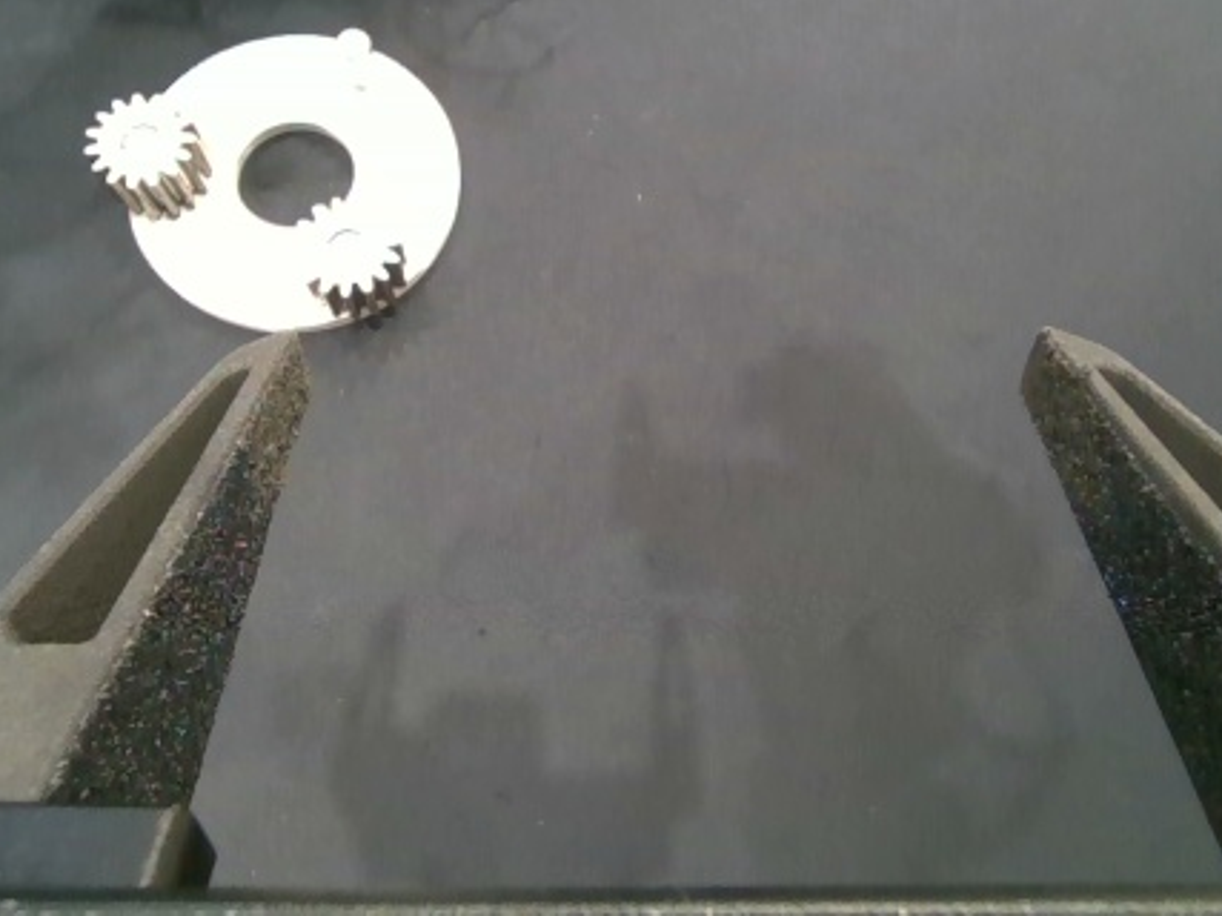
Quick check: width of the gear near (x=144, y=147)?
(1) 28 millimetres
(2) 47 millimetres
(2) 47 millimetres
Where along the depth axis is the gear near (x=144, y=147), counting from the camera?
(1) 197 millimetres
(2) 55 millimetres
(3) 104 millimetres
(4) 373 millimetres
(4) 373 millimetres
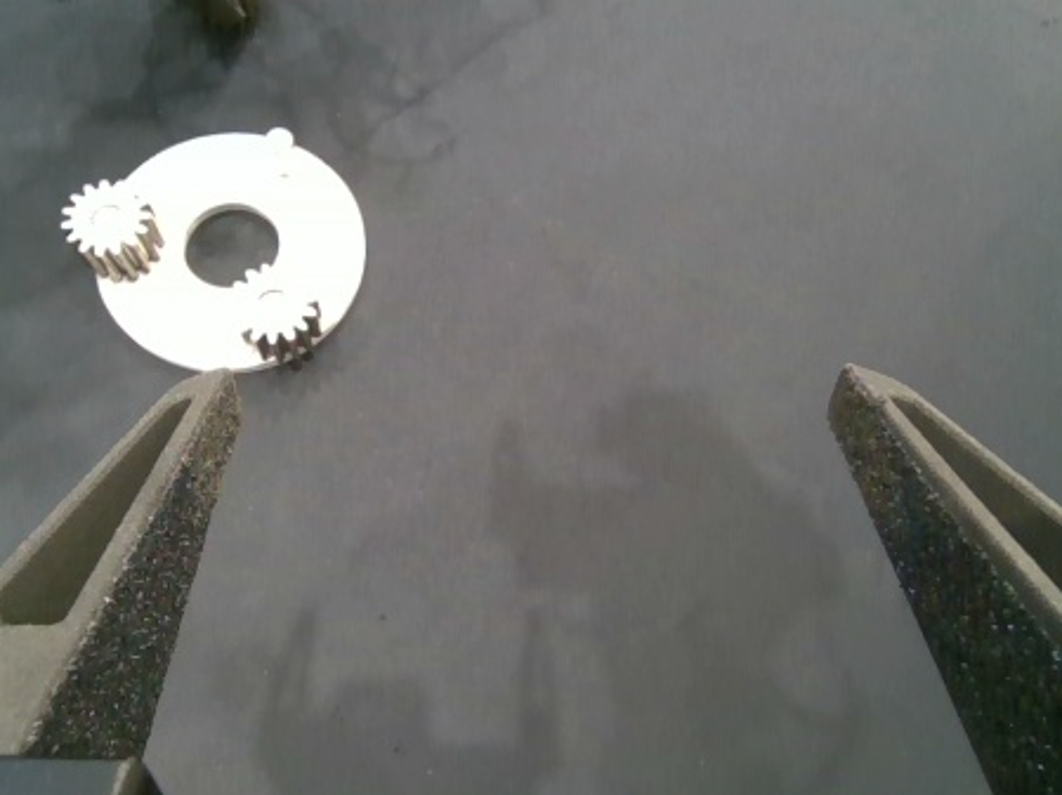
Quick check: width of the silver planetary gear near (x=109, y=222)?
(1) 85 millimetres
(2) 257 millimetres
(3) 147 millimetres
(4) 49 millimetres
(4) 49 millimetres
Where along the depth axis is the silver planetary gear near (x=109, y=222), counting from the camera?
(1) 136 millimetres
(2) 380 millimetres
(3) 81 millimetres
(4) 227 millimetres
(2) 380 millimetres
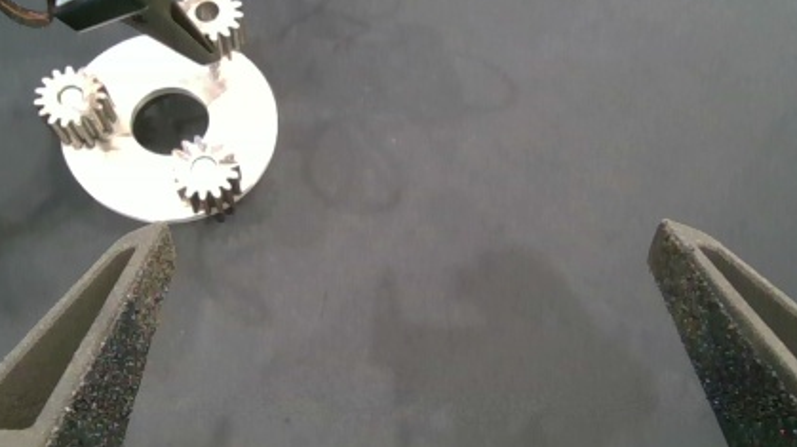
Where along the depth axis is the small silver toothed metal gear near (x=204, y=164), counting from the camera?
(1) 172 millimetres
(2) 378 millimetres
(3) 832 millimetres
(2) 378 millimetres
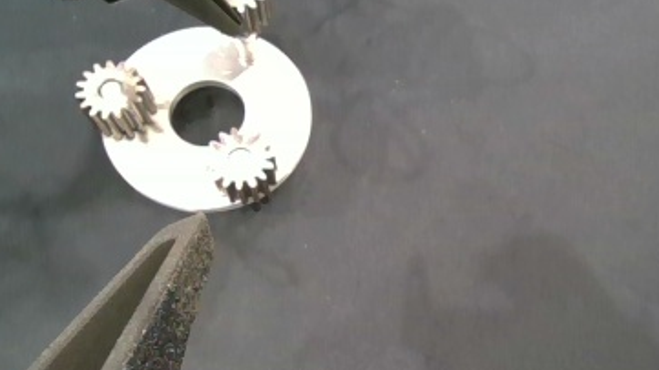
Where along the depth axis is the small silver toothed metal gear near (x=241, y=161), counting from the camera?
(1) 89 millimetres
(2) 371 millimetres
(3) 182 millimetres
(2) 371 millimetres
